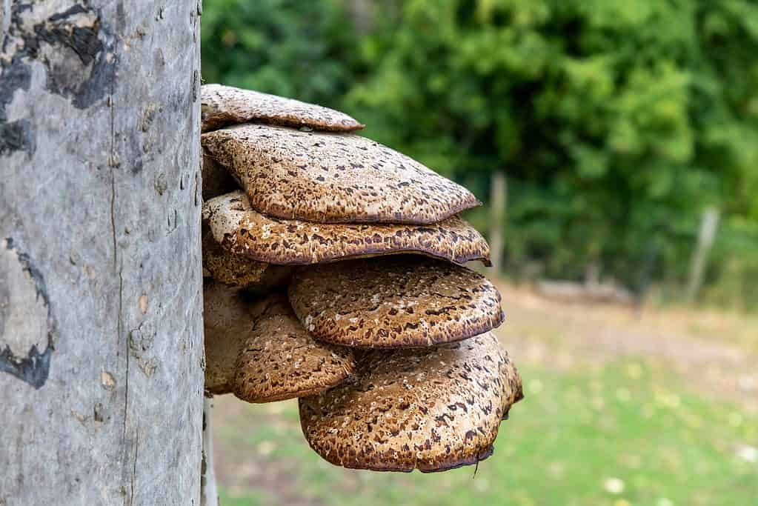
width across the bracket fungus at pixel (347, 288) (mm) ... 281
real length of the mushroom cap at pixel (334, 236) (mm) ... 232
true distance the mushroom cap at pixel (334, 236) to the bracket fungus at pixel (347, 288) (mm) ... 90
